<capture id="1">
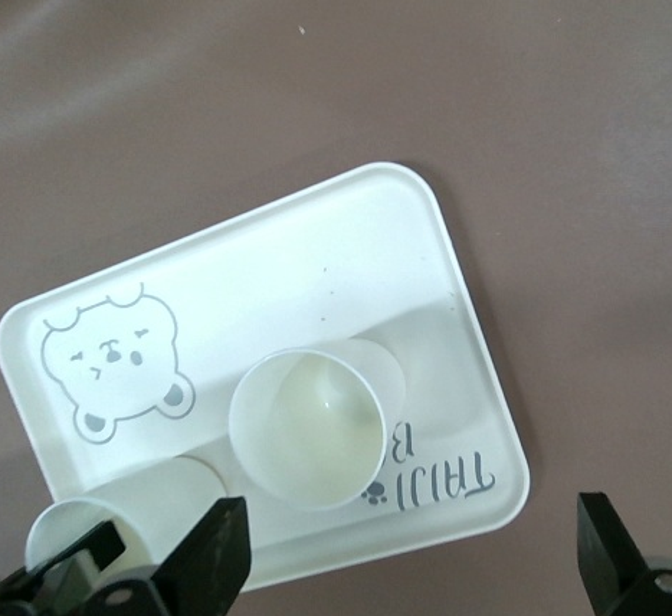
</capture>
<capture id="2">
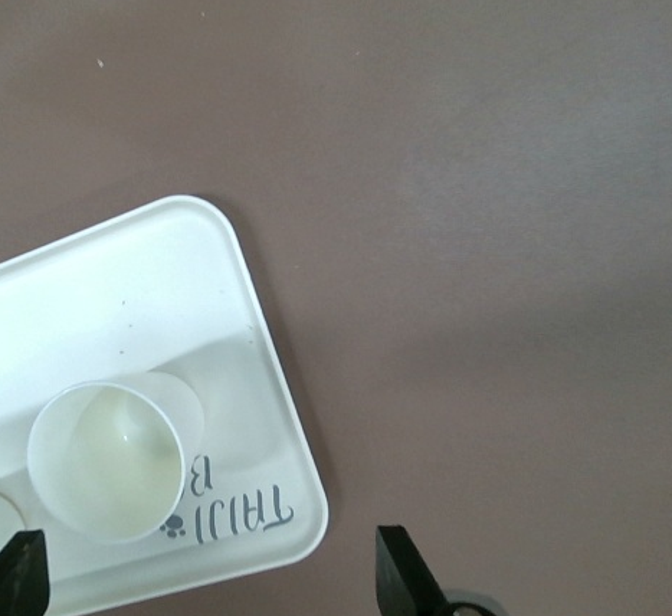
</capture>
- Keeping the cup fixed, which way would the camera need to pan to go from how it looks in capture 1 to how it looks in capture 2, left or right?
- right
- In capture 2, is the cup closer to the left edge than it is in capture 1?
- yes
